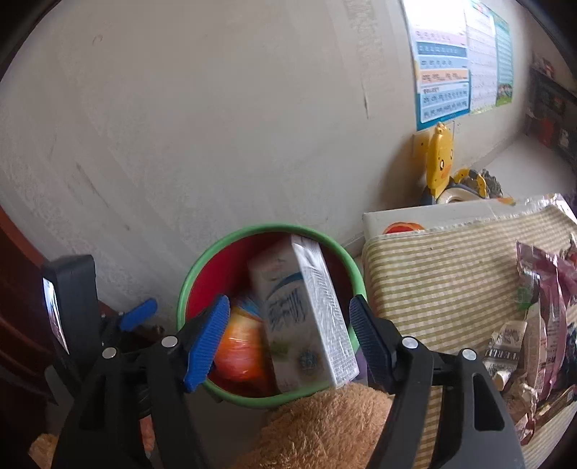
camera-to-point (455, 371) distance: 54 mm
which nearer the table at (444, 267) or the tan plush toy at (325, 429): the tan plush toy
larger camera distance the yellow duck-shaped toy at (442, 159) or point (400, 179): point (400, 179)
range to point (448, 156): 536 mm
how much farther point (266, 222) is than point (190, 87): 264 mm
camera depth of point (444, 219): 271 mm
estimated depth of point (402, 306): 221 mm
